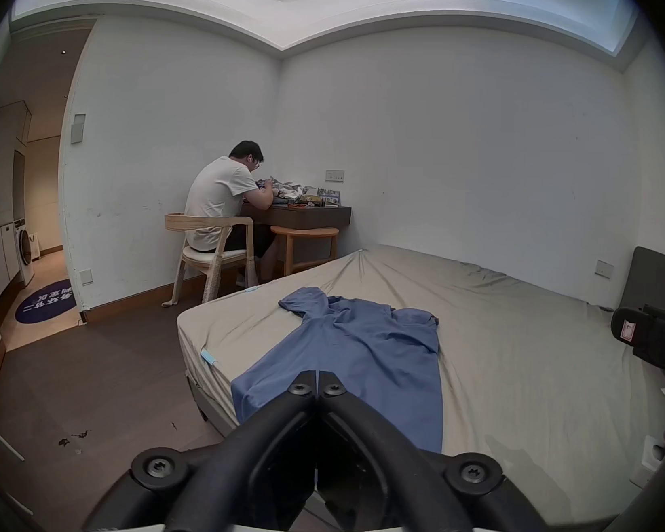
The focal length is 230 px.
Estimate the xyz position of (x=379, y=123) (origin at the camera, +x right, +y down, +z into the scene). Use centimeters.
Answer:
(36.4, -107.2, 151.3)

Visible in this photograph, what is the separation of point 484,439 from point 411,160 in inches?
63.59

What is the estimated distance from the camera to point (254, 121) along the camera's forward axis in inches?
72.14

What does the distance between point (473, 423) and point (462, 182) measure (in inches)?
56.63

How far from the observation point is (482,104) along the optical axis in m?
1.08

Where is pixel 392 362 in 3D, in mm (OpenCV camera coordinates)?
(131, 206, 460)

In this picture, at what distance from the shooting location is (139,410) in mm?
604

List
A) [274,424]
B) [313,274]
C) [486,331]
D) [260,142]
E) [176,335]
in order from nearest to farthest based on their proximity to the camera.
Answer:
[274,424]
[486,331]
[313,274]
[176,335]
[260,142]

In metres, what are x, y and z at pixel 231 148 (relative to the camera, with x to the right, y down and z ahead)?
(-0.869, -1.036, 1.730)

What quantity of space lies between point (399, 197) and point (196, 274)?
5.616 feet

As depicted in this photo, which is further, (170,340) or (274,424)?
(170,340)

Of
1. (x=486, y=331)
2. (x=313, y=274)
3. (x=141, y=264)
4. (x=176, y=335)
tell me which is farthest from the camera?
(x=141, y=264)

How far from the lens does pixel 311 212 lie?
1.44 m

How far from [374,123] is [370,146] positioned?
0.19m

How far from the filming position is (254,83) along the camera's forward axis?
1.68 m

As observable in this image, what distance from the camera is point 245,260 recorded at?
143.6 cm

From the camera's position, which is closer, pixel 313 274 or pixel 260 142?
pixel 313 274

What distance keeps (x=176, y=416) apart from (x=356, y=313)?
2.747 feet

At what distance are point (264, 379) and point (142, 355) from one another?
3.497 feet

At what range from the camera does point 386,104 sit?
143.8 cm

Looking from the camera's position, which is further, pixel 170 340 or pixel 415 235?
pixel 415 235

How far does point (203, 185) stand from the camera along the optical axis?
1226mm

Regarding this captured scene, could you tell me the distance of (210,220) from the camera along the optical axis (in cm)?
114.2
